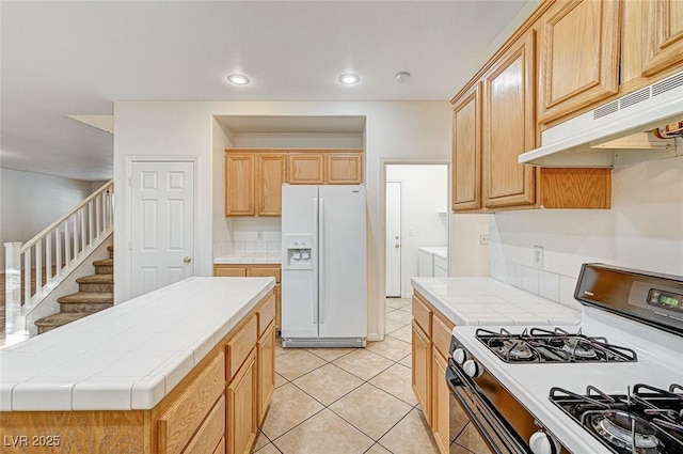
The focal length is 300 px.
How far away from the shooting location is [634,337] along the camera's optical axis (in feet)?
3.36

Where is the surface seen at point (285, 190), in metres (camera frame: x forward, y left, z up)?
(3.12, 0.58, 0.37)

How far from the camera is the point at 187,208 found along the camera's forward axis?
3328 mm

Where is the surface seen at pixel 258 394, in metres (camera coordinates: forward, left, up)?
(1.73, 0.47, -0.95)

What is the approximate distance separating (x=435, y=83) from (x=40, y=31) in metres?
3.08

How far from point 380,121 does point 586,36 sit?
229cm

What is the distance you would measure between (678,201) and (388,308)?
12.5 ft

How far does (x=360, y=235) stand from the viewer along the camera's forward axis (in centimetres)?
312

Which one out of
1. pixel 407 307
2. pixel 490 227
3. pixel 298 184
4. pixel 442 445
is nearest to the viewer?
pixel 442 445

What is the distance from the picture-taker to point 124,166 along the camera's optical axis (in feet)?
10.8

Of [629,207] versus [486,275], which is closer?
[629,207]

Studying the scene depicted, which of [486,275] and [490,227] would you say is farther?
[486,275]

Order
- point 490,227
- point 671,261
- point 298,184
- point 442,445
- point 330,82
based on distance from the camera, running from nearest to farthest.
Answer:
point 671,261 < point 442,445 < point 490,227 < point 330,82 < point 298,184

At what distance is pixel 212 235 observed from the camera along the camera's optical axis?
3.32m

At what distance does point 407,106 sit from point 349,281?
1972 millimetres

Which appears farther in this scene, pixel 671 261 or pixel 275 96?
pixel 275 96

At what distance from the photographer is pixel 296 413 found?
2074mm

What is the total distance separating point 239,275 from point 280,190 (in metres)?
1.08

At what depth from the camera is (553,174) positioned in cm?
135

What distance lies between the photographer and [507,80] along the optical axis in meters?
1.54

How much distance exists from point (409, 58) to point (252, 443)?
285cm

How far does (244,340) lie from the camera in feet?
4.88

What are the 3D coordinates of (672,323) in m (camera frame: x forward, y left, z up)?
(0.87, -0.95, -0.28)
